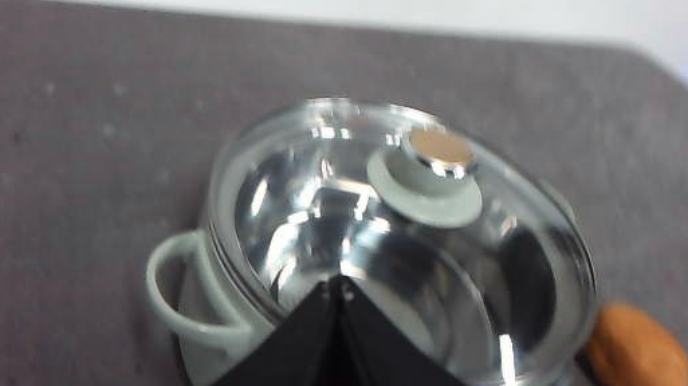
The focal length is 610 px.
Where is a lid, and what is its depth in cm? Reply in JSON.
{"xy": [381, 196], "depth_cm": 33.8}
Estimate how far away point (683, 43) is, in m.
1.22
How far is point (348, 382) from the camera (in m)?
0.10
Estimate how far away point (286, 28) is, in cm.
83.9
